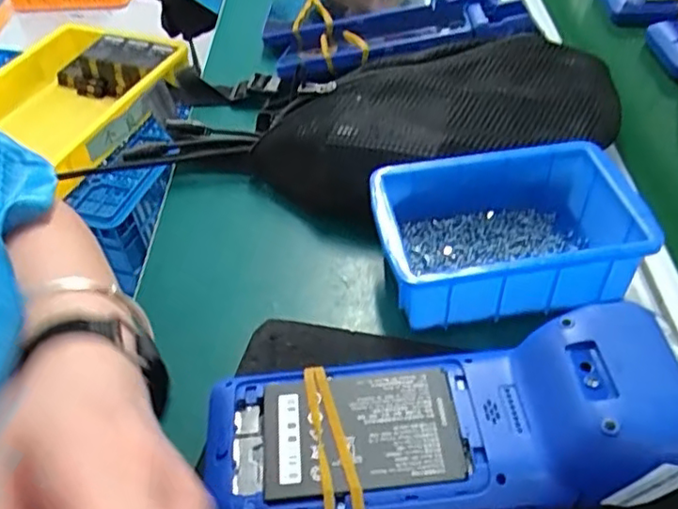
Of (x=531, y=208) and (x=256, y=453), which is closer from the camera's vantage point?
(x=256, y=453)

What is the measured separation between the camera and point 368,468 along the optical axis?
0.282 m

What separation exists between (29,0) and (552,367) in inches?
84.46

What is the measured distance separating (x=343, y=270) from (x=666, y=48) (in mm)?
375

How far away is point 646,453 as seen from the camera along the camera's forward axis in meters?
0.258

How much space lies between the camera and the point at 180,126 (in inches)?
18.52

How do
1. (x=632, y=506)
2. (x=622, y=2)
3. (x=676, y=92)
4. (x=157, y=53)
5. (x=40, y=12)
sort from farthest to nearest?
(x=40, y=12)
(x=157, y=53)
(x=622, y=2)
(x=676, y=92)
(x=632, y=506)

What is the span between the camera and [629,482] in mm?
263

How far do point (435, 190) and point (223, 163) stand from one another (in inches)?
6.48

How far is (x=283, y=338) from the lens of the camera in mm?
359

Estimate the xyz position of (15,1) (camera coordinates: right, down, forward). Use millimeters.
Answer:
(-1013, -792, 1975)

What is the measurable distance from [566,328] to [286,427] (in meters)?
0.139

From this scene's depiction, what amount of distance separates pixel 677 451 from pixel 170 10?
120.4cm

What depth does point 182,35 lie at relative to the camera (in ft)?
4.119

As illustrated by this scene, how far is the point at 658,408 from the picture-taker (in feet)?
0.874

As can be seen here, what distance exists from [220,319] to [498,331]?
0.654 feet

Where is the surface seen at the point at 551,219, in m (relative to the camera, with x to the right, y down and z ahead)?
(0.141, -0.023, 0.419)

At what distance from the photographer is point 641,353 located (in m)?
0.281

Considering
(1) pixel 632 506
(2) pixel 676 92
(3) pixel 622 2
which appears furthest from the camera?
(3) pixel 622 2

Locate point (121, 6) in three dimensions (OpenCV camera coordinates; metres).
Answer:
(-0.658, -0.752, 1.910)

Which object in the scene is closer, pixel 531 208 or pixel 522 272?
pixel 522 272

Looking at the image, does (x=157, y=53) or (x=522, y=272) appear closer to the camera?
(x=522, y=272)

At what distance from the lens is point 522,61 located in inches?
18.72
